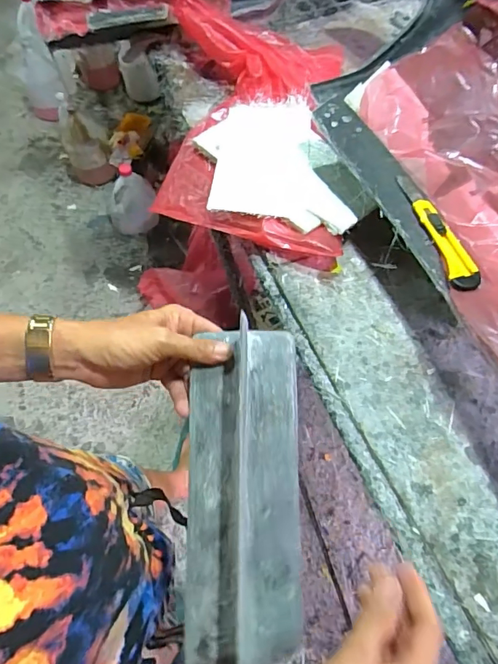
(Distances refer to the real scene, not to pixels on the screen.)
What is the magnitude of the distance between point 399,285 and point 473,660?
0.483m

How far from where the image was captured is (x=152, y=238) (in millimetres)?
1623

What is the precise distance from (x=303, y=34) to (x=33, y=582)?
1.124 meters

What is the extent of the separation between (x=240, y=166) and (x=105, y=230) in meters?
0.983

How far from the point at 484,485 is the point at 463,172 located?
0.420 metres

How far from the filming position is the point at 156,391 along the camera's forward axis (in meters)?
1.400

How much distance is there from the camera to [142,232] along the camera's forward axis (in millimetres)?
1622

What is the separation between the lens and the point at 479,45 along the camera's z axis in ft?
2.289

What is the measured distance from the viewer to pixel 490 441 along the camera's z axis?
0.620 meters

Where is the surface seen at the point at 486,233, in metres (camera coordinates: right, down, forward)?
(0.315, -0.131, 0.619)

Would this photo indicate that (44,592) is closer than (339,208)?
Yes

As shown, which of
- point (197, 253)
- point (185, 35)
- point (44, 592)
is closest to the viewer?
point (44, 592)

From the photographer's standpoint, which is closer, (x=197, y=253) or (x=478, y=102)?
(x=478, y=102)

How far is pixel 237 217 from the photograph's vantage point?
0.745 metres

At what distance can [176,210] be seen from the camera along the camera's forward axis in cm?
83.2

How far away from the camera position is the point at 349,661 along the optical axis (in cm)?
28.9

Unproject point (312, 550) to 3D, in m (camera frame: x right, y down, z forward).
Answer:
(0.164, 0.568, 1.212)

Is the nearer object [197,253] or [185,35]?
[185,35]

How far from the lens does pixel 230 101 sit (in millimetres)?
868

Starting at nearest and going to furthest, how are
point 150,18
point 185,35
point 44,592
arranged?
point 44,592
point 150,18
point 185,35

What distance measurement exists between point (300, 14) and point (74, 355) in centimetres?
104.3

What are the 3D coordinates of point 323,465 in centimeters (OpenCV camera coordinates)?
(21.1, 37.9, 132.7)

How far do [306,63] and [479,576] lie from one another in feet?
2.929
